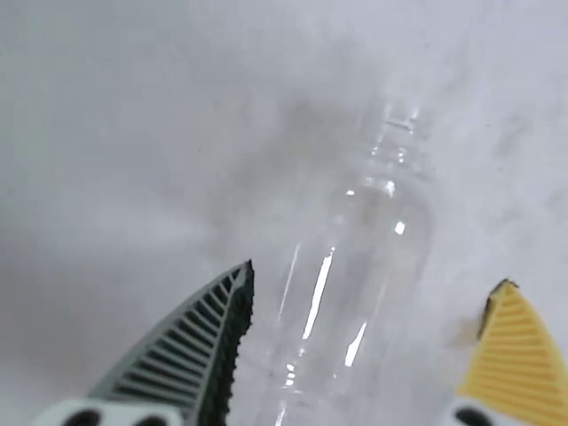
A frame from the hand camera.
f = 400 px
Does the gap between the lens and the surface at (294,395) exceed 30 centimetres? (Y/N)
N
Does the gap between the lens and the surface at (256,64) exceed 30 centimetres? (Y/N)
N
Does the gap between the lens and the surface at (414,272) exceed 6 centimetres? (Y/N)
Y
